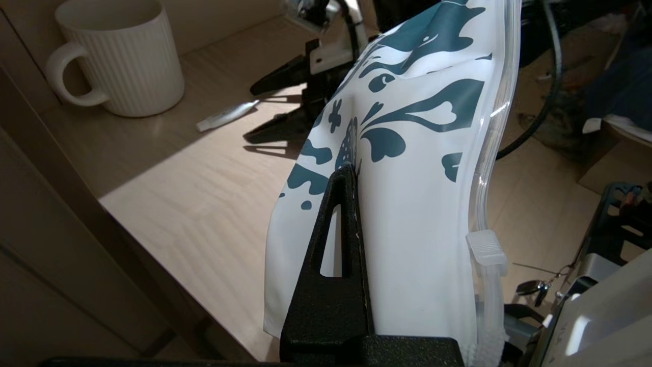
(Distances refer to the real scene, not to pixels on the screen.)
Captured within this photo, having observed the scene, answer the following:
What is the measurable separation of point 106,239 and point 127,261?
4.4cm

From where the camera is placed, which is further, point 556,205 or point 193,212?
point 556,205

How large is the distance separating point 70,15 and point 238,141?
0.193 meters

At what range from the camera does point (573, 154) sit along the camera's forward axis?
4.724ft

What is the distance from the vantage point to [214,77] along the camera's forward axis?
1.328ft

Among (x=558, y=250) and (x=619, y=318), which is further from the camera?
(x=558, y=250)

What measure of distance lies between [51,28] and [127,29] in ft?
0.298

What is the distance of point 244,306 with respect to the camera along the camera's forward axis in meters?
0.240

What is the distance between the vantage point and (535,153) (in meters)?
1.458

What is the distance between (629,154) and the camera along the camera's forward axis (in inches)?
45.94

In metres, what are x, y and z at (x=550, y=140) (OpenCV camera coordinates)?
(1.009, -0.211, 1.507)

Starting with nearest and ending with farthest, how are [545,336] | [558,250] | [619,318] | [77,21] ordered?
[77,21]
[619,318]
[545,336]
[558,250]

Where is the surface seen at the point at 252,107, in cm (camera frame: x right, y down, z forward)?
(-8.6, -9.0, 37.5)

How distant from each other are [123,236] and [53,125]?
0.476 ft

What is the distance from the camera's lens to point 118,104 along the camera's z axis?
336mm

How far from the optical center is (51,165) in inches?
9.04

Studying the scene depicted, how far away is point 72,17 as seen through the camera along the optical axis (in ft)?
1.024
